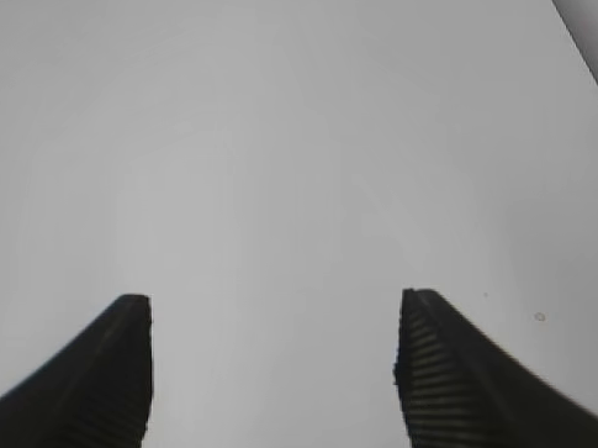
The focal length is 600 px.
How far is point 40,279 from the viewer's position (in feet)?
1.302

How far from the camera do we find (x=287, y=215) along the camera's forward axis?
1.443ft

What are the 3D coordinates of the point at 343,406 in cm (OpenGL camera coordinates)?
(2.6, -10.8, -36.3)

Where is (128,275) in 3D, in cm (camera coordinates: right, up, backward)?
(-11.4, -3.5, -40.4)

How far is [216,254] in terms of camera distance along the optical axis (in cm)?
41.7

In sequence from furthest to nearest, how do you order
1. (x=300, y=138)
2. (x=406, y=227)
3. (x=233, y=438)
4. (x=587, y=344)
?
(x=300, y=138) > (x=406, y=227) > (x=587, y=344) > (x=233, y=438)

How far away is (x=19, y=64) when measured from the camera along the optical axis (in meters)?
0.510

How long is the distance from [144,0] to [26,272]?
0.995 feet

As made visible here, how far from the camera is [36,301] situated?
1.274 ft

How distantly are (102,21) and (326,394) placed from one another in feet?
1.296

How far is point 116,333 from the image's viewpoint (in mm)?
98

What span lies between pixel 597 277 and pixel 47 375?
41.3 centimetres

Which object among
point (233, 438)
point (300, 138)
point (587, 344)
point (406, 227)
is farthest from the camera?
point (300, 138)

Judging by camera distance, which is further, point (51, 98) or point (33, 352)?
point (51, 98)

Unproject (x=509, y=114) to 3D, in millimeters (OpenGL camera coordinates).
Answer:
(176, 92, -510)

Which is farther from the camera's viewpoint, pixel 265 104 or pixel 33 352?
pixel 265 104

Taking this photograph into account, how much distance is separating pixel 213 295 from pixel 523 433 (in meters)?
0.336

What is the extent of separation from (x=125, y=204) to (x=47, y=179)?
0.063 meters

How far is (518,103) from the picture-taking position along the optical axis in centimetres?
51.8

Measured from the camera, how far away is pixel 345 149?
1.570 ft

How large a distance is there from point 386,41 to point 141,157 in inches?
9.94

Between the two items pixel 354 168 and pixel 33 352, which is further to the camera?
pixel 354 168

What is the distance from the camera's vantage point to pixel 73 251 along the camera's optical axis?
411mm
